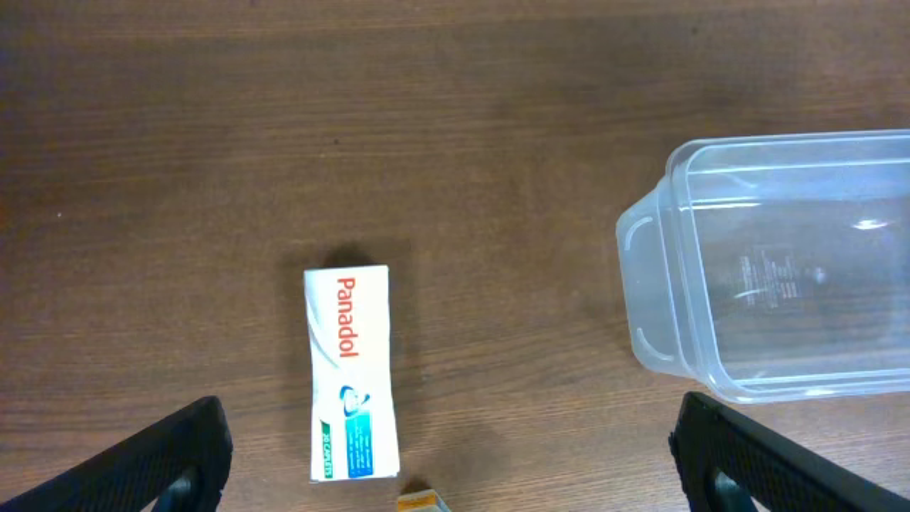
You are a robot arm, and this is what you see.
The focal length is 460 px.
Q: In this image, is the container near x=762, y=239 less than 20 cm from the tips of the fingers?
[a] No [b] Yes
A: a
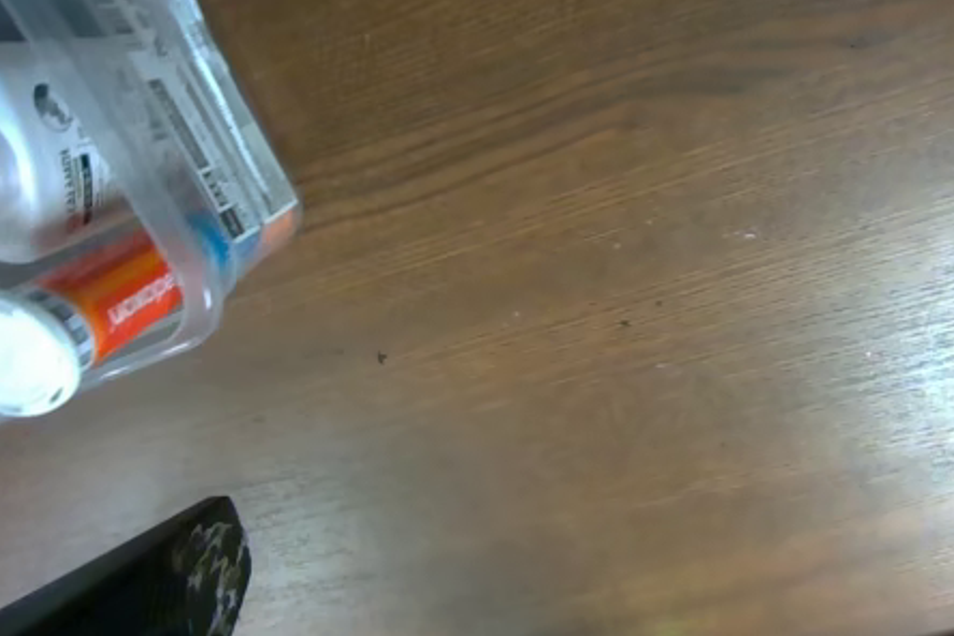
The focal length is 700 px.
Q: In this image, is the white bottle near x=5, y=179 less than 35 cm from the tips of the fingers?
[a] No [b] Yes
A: b
